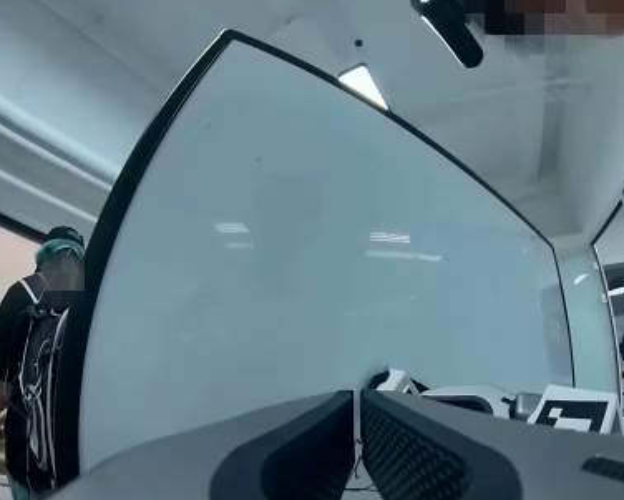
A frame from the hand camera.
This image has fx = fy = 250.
Work out which of pixel 438,333 and pixel 523,100 is closer to the camera.
=> pixel 438,333
distance camera pixel 578,178
[feet] Round it. Leave out the unit.
=> 6
Is it the case that pixel 540,417 is closer to the camera than pixel 302,57? (Y/N)
=> Y
Tell me how far into the scene pixel 545,103 sits, measured from the camera. [feet] Round it. Leave out the unit.
=> 5
In three-dimensional space, how far apart are pixel 302,57 and pixel 578,178? [feet] Round it. Leave out the unit.
=> 10
